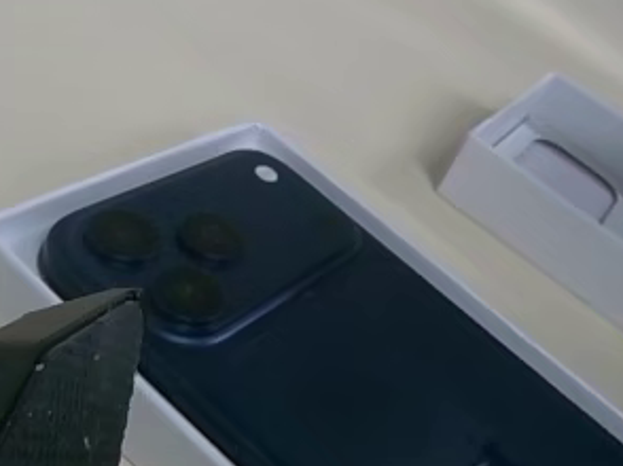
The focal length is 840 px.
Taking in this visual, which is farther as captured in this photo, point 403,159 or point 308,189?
point 403,159

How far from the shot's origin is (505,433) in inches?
7.00

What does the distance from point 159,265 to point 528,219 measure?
0.135 m

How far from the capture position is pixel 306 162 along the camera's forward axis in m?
0.223

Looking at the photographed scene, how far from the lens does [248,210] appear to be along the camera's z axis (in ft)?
0.652

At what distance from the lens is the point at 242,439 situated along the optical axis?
0.149m

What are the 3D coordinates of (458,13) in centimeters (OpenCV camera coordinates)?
(7.2, -10.6, 40.1)

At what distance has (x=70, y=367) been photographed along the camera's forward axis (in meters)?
0.082

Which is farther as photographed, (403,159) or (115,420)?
(403,159)

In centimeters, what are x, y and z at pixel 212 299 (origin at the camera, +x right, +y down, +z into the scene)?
(-2.0, 1.4, 17.0)

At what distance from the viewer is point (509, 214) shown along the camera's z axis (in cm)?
26.6

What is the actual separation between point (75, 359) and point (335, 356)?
96 millimetres

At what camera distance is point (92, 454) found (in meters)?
0.086

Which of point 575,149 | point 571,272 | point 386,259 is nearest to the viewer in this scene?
point 386,259

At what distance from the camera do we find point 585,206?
308 mm

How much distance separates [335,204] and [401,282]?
1.08 inches

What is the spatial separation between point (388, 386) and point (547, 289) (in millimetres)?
105

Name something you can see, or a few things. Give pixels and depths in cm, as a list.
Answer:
- phone (397, 431): 16.5 cm
